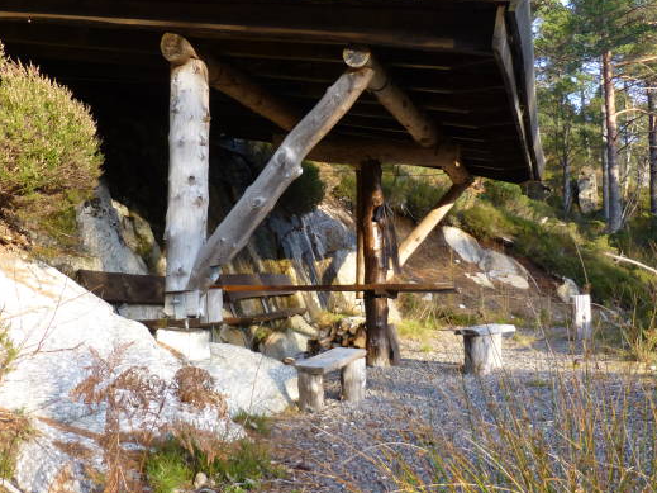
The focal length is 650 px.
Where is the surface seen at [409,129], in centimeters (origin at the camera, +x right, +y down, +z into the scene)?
(74, -106, 588)

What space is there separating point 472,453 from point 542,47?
20740 mm

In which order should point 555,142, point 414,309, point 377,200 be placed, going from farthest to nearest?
1. point 555,142
2. point 414,309
3. point 377,200

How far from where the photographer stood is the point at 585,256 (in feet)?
51.0

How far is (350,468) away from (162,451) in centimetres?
102

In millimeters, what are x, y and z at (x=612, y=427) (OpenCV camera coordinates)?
(906, 578, 2080)

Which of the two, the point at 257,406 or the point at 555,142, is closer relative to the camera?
the point at 257,406

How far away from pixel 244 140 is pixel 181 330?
5.39 meters

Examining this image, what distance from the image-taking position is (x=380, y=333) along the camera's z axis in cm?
750

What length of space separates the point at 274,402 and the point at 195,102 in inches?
90.7

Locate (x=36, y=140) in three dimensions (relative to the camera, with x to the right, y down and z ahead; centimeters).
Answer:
(-206, -75, 456)

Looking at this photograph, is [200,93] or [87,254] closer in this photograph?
[200,93]

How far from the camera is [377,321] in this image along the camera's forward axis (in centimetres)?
748

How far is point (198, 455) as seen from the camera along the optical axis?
3.39 meters

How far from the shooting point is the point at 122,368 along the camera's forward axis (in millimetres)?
4064

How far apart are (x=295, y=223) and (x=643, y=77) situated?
15470mm

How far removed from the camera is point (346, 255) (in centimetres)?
1229

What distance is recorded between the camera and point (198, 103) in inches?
182

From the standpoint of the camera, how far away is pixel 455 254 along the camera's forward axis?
14900mm

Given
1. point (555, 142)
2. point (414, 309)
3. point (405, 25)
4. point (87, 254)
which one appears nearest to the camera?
point (405, 25)

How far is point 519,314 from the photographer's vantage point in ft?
41.4

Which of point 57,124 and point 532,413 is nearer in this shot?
point 532,413

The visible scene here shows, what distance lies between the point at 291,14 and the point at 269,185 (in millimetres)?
1146
